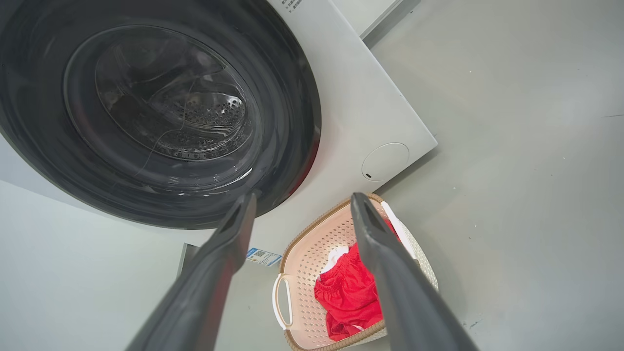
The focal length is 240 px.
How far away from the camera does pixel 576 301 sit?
303 mm

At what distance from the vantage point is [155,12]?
0.928 ft

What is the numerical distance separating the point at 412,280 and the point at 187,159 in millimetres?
529

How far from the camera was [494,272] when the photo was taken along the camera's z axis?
386mm

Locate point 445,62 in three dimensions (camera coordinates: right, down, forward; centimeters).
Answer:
(37.3, -36.8, 65.3)

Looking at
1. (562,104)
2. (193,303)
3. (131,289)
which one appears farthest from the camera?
(131,289)

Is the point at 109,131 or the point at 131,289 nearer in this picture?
the point at 109,131

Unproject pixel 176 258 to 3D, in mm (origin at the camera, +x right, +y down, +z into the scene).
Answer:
(-629, 295, 1122)

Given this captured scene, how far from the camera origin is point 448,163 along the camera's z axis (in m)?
0.524

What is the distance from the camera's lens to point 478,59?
57.9cm

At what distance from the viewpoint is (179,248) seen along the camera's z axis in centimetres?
114.4

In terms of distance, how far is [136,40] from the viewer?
0.314 meters

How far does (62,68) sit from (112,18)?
0.108 meters

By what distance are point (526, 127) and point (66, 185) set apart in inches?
33.23

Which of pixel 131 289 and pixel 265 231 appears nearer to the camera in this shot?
pixel 265 231

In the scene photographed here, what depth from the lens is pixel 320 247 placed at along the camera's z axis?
0.572 m

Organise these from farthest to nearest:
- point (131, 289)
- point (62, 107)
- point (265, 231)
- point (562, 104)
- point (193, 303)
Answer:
point (131, 289) → point (265, 231) → point (562, 104) → point (62, 107) → point (193, 303)

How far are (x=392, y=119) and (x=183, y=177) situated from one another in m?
0.442

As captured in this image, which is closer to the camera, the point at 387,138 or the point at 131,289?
the point at 387,138

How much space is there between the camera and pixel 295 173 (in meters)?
0.458

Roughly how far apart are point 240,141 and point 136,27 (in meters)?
0.220

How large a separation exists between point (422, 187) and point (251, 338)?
69.8cm

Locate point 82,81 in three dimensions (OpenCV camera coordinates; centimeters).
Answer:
(-33.4, -16.7, 33.8)
